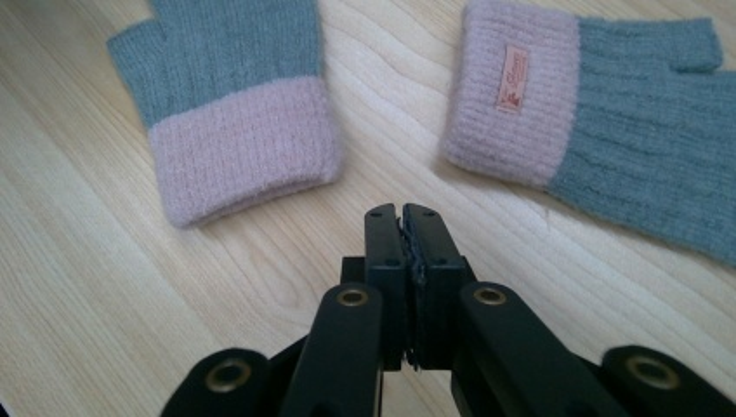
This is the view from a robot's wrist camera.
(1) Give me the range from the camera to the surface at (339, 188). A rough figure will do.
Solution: 0.17 m.
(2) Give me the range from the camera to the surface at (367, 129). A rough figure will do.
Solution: 0.18 m.
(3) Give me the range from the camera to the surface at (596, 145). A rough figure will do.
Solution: 0.16 m.
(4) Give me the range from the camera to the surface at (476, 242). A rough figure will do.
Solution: 0.16 m.
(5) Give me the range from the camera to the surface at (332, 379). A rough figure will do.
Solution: 0.05 m.
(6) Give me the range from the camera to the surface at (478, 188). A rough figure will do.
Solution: 0.17 m.
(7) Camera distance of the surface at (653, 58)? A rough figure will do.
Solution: 0.17 m.
